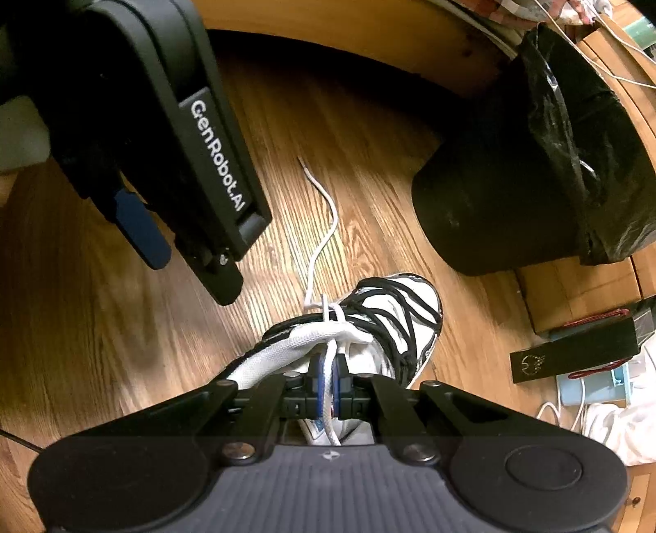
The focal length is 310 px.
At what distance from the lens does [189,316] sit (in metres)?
0.219

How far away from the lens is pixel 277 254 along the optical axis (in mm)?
273

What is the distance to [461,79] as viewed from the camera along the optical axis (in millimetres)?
383

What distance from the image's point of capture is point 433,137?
1.650 ft

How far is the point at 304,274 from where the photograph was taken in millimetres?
280

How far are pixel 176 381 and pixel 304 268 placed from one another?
150mm

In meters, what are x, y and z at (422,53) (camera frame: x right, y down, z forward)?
(0.130, -0.327, 0.312)

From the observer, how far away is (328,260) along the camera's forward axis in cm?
29.8

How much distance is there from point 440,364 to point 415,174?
0.270 m

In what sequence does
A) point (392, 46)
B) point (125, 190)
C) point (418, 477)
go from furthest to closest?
point (392, 46) → point (125, 190) → point (418, 477)

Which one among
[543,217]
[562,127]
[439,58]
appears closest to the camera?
[562,127]

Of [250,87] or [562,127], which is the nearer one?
[562,127]

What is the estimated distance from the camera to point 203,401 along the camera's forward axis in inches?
3.02

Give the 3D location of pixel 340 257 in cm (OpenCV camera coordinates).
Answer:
(1.3, -3.3, 30.6)

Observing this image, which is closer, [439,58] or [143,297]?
[143,297]

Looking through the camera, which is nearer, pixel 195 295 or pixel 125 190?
pixel 125 190

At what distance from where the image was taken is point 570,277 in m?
0.403

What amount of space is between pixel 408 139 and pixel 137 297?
45.8 centimetres

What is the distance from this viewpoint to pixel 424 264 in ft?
1.206

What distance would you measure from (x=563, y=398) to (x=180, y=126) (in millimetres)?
735

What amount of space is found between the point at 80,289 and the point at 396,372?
24.0cm

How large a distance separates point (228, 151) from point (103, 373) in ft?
0.650

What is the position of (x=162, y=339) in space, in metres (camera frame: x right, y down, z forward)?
(-0.123, 0.037, 0.203)
